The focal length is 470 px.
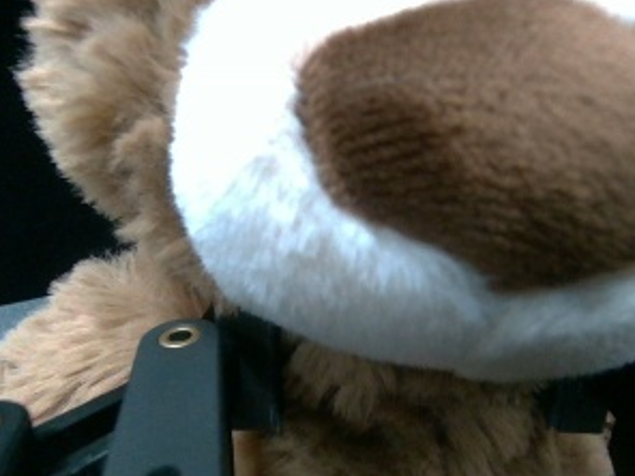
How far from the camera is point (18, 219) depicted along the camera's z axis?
132.0cm

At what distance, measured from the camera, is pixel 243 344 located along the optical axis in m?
0.08

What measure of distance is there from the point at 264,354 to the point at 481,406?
0.119ft

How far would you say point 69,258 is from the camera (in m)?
1.45

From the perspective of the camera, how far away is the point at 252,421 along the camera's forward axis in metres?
0.08

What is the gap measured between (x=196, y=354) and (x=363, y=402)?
27 millimetres

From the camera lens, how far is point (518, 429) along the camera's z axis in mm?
75

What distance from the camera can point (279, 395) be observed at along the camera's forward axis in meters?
0.08

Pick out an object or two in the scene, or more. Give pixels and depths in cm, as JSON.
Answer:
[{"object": "white-and-brown muzzle", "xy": [500, 174], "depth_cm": 4.4}]

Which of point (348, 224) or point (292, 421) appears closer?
point (348, 224)

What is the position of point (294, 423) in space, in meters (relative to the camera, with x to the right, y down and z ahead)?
(-0.004, 0.032, 0.080)

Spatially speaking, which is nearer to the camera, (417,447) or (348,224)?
(348,224)

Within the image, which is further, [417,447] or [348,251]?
[417,447]

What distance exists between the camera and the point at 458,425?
7.4cm

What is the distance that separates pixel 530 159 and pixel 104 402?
67mm

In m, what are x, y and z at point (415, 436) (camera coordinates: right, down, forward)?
(0.016, 0.032, 0.075)

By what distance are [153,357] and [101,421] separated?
0.01 m

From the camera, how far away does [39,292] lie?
4.772ft
